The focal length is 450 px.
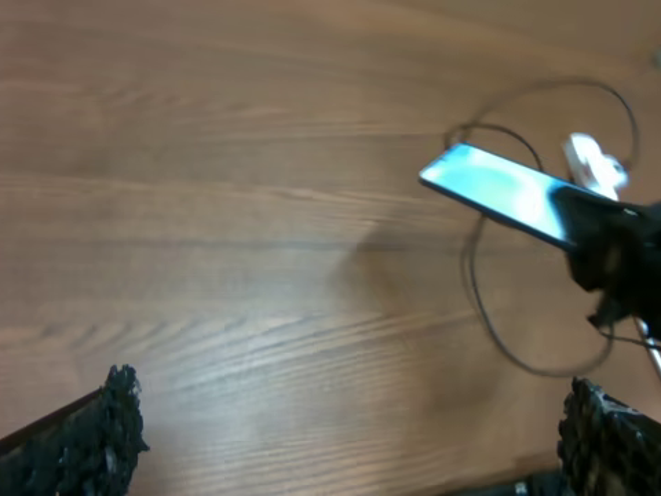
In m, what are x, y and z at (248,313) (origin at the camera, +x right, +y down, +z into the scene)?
(-0.089, 0.072, 0.498)

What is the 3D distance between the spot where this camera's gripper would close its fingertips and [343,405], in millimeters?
422

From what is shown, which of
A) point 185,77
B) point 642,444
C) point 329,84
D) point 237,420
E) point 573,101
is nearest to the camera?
point 642,444

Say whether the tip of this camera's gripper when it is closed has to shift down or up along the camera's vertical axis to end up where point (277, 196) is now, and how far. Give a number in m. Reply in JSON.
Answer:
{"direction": "up", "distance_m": 0.098}

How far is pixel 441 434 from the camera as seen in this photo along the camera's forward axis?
51.3 centimetres

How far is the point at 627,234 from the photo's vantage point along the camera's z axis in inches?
11.19

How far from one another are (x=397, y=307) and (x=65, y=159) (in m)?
0.411

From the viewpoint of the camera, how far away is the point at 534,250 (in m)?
0.654

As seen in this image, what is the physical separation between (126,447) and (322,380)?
41.9 centimetres

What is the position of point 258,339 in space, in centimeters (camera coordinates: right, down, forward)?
(-7.8, 10.0, 49.2)

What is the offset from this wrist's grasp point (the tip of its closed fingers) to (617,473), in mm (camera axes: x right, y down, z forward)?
(47, 7, -18)

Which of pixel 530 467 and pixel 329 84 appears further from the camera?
pixel 329 84

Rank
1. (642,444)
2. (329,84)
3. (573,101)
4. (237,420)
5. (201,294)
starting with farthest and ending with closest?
(573,101) → (329,84) → (201,294) → (237,420) → (642,444)

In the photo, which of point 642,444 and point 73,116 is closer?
point 642,444

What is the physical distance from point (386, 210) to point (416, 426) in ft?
0.895

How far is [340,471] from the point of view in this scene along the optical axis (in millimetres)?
467

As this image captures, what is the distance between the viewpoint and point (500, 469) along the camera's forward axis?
519 mm

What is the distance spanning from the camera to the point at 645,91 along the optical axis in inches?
35.37

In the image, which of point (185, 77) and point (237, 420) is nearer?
point (237, 420)

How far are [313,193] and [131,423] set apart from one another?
49.3 centimetres

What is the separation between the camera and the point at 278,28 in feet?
2.154

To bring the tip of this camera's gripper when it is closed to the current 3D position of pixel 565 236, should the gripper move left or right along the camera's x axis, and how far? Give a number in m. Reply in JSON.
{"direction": "right", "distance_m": 0.180}

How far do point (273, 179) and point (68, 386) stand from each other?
0.308m

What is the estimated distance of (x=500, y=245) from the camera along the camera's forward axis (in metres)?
0.636

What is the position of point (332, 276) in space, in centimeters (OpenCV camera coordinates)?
(0.3, 3.4, 54.4)

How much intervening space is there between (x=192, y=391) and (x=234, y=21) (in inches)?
19.60

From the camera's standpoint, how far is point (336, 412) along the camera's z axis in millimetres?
488
